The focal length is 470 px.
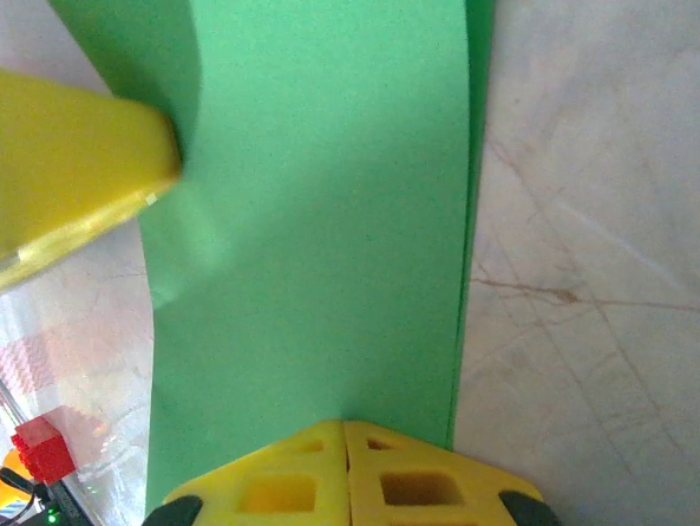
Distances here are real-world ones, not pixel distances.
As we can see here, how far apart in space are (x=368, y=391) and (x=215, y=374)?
5.0cm

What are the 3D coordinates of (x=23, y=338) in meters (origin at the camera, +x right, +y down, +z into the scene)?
(-0.203, 0.047, 0.283)

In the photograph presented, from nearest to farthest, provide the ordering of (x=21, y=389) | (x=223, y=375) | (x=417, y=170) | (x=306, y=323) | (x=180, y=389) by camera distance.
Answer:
(x=417, y=170)
(x=306, y=323)
(x=223, y=375)
(x=180, y=389)
(x=21, y=389)

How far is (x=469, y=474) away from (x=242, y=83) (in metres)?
0.071

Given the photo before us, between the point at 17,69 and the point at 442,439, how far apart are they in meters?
0.151

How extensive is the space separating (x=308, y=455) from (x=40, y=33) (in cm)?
11.8

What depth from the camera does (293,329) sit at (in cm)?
8.9

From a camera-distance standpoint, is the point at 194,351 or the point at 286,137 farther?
the point at 194,351

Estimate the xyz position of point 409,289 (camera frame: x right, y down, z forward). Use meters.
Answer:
(0.009, 0.004, 0.068)

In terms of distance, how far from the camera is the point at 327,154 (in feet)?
0.230

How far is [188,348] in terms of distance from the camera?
12.0 centimetres

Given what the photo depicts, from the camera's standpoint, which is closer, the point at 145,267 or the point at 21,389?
the point at 145,267

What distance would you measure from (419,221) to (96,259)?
4.68 inches

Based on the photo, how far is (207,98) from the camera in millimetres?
84

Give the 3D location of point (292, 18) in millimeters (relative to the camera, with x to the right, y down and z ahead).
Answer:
(-8, -34, 65)

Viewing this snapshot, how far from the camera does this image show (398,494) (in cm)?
7.0

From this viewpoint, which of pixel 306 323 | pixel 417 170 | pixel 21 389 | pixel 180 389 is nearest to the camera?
pixel 417 170

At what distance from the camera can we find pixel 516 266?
54 millimetres

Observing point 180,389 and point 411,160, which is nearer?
point 411,160

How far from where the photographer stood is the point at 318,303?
0.082 meters

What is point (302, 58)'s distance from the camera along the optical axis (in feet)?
0.219

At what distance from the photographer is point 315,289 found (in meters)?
0.082

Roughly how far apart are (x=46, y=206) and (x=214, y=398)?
63 millimetres
